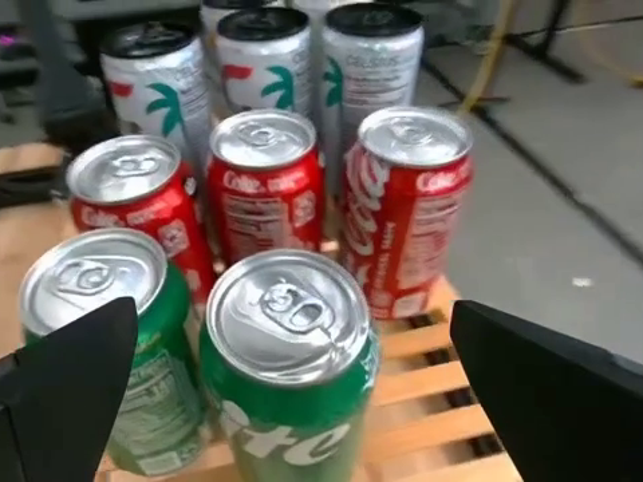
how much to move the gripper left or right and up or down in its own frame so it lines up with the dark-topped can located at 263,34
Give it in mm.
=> It's 12 millimeters left and 79 millimeters up.
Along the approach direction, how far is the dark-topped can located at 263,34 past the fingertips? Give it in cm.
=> Approx. 17.0 centimeters.
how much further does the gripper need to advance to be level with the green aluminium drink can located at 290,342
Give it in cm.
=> 2.1 centimeters from the fingertips.
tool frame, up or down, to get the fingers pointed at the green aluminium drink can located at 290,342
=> Move down.
